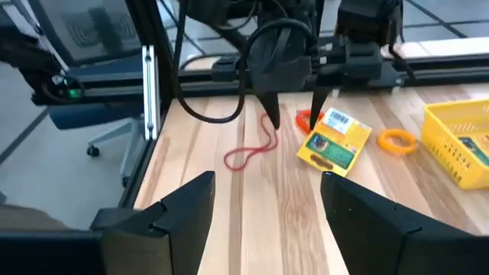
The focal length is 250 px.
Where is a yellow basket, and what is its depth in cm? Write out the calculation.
Location: (455, 119)
Endpoints: (454, 101), (454, 180)
Apparent span = 180 − 101 = 79 px
Actual span ≈ 10.6 cm
Distance = focal length × actual span ÷ apparent span = 250 × 10.6 ÷ 79 = 33.5 cm
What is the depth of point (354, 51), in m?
0.243
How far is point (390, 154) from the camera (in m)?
0.348
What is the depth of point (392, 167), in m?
0.332
